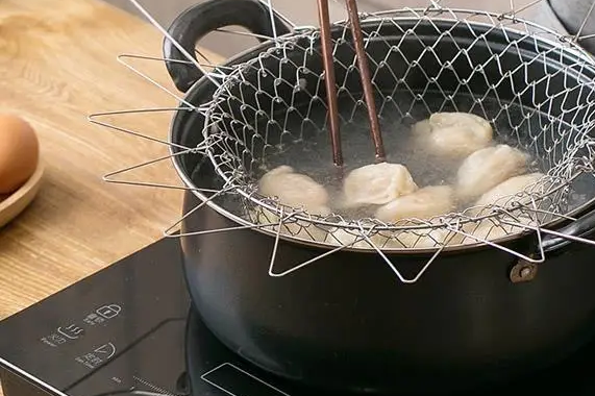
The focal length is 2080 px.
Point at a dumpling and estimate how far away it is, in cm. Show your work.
Pixel: (419, 204)
Edge pixels: (376, 216), (453, 195)
Span in pixels = √((453 − 376)² + (216 − 195)²) = 80 px
Physical span ≈ 4.0 cm
Depth = focal length × physical span / span in pixels = 2080 × 4.0 / 80 = 104.0 cm
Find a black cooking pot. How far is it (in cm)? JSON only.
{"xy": [365, 294], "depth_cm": 96.1}
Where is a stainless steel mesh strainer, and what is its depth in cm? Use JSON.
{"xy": [404, 92], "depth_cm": 116.1}
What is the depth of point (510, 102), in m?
1.148
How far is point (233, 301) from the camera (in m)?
0.994
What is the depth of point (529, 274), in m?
0.968
